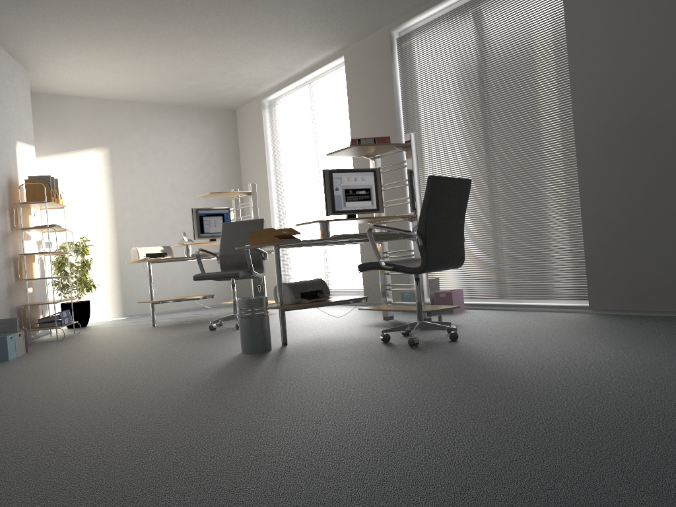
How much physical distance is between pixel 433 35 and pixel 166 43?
278cm

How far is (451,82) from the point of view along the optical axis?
5.62 m

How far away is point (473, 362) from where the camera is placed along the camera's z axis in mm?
3015

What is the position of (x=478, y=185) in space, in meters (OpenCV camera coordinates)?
(1.31, -0.63, 5.43)

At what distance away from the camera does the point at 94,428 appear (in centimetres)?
234

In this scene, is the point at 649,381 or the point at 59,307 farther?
the point at 59,307

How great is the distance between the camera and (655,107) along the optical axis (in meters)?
4.06

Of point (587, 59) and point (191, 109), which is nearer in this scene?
point (587, 59)

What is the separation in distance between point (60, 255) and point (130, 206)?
54.8 inches

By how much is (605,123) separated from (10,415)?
13.9 ft

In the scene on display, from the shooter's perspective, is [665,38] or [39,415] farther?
[665,38]

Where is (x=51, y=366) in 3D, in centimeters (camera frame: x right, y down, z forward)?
(-202, 79, 413)

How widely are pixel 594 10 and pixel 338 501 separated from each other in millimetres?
4246

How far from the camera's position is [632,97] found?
13.7ft

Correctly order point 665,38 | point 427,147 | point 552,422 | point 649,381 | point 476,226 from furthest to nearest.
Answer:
point 427,147 → point 476,226 → point 665,38 → point 649,381 → point 552,422

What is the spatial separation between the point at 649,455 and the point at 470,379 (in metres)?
1.09

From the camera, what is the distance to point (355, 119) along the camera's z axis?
6.73 m

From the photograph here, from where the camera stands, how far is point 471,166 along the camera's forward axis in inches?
216

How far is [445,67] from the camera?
567 cm

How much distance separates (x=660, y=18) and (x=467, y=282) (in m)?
2.67

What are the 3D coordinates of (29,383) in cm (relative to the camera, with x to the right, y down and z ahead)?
(-184, 78, 349)

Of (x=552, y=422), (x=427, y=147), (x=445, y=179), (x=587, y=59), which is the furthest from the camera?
(x=427, y=147)

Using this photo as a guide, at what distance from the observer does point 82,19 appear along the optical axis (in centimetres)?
544
